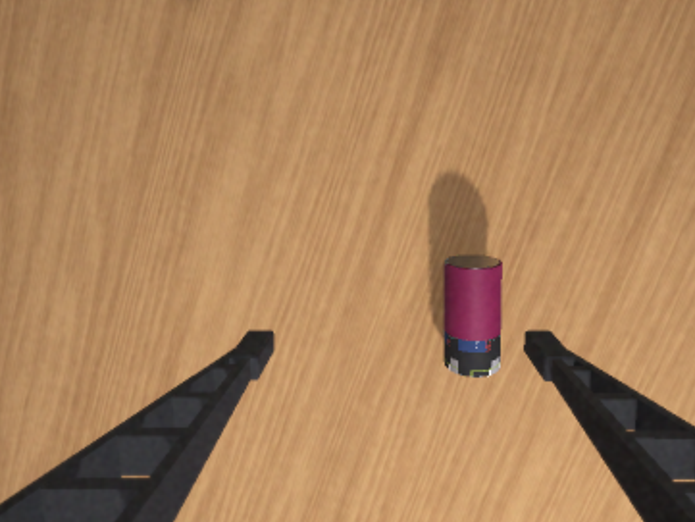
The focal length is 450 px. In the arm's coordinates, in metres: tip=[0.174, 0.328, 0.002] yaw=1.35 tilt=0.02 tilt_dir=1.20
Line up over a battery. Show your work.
Battery: pixel (472, 314)
Spot straight below the gripper: (391, 274)
Error right in the image ≈ 0.034 m
Error up in the image ≈ -0.011 m
Image right, in the arm's axes = (cos(yaw), sin(yaw)) = (cos(1.35), sin(1.35)) = (0.219, 0.976)
Image up, in the arm's axes = (-sin(yaw), cos(yaw)) = (-0.976, 0.219)
Move = error right · image right + error up · image up = 0.034 · (0.219, 0.976) + (-0.011) · (-0.976, 0.219) = (0.018, 0.031) m
New position = tip + move = (0.174, 0.328) + (0.018, 0.031) = (0.192, 0.359) m
Distance to move = √(0.018² + 0.031²) = 0.036 m
Lined up already (within 0.02 m)? 0.036 ≥ 0.02, so no
